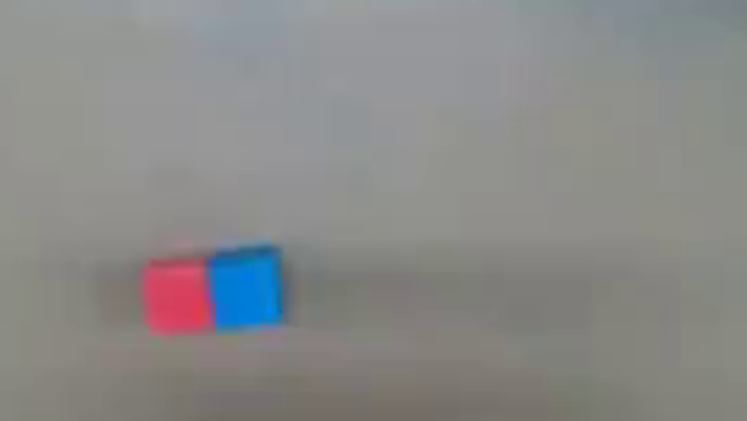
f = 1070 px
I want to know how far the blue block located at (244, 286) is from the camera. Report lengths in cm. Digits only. 56.4
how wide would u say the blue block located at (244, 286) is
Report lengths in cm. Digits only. 3.8
